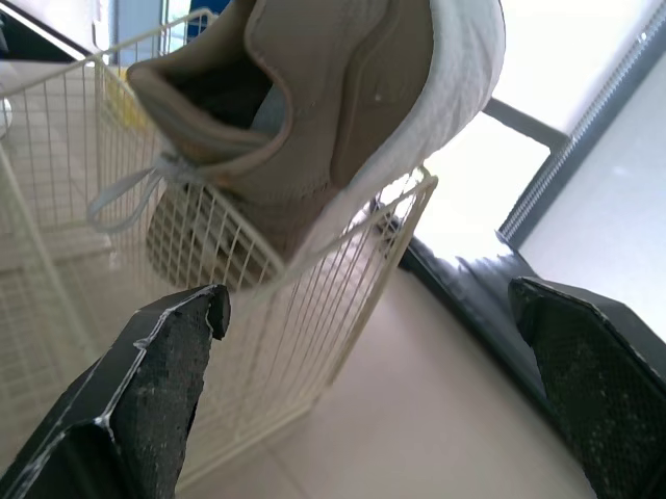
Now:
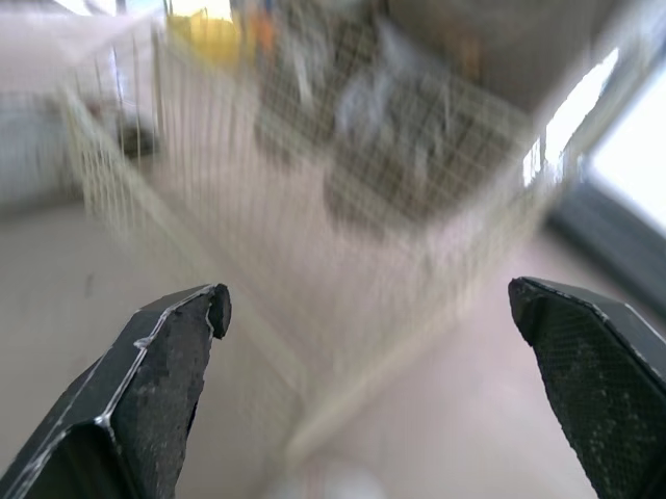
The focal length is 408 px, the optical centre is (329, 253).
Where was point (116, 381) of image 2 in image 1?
on the gripper
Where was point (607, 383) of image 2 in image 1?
on the gripper
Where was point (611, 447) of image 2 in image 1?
on the gripper
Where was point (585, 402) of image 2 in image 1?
on the gripper
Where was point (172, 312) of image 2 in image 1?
on the gripper
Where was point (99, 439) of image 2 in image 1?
on the gripper
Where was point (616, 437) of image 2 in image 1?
on the gripper
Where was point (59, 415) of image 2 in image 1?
on the gripper
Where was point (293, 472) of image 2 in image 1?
out of view
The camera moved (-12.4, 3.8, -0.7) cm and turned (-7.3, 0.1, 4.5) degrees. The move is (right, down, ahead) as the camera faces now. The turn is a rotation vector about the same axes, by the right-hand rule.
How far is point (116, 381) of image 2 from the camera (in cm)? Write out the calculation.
Match in image 1: it moves with the camera, so can't triangulate
Depth: about 6.0 cm
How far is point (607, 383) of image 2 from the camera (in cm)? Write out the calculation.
Match in image 1: it moves with the camera, so can't triangulate
Depth: about 6.8 cm
